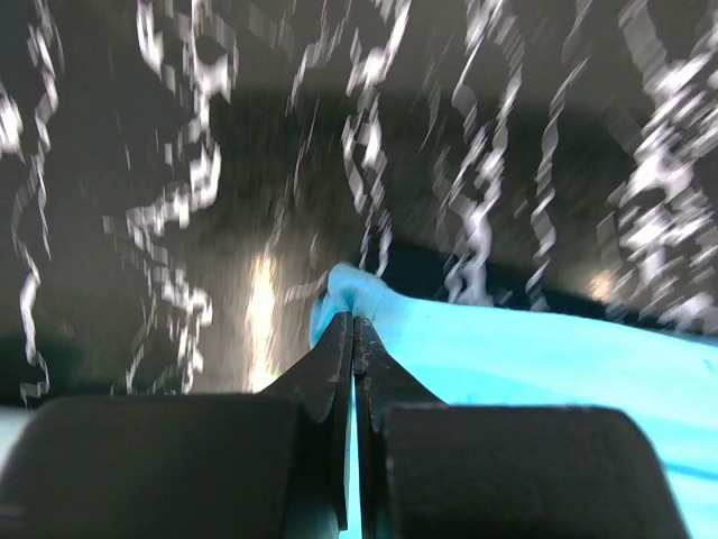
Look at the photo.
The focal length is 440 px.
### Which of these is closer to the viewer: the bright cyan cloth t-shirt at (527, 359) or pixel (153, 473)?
Pixel (153, 473).

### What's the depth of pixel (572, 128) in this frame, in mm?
235 mm.

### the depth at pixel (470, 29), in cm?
22.7 cm.

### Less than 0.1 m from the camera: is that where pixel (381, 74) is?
No.

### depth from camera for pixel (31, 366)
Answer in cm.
25.1 cm.

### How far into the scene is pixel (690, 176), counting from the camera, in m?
0.240 m.

